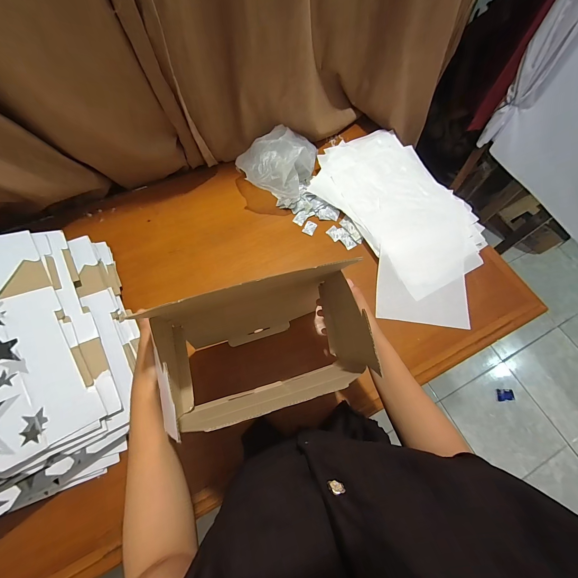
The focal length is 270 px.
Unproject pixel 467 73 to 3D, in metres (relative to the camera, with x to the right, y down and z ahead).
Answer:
(0.849, -1.023, 1.296)

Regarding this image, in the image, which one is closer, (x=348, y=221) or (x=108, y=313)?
(x=108, y=313)

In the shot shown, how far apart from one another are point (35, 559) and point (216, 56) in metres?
1.00

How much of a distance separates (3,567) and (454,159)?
217.4 cm

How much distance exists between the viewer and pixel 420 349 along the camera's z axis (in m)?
0.59

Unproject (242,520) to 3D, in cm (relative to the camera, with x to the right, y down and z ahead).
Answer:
(-4.0, 19.9, 23.5)

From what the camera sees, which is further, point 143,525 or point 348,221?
point 348,221

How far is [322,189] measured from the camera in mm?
722

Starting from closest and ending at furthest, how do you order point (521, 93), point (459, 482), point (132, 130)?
point (459, 482)
point (132, 130)
point (521, 93)

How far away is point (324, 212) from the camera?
727 millimetres

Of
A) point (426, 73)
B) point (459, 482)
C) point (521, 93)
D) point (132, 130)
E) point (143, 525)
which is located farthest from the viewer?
point (521, 93)

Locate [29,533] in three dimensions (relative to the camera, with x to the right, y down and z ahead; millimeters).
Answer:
(-464, 436, 487)

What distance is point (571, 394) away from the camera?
47.13 inches

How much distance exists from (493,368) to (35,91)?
5.801 feet

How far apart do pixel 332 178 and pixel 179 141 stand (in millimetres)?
396

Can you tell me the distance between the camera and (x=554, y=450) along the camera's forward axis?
1126mm

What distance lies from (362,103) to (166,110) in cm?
54.8

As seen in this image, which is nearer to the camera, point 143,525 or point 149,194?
point 143,525

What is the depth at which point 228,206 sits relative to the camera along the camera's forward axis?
740mm

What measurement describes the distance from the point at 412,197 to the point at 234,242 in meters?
0.50

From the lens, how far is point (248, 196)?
2.478 ft

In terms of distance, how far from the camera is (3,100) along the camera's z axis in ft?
1.52

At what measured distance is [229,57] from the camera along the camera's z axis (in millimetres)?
549
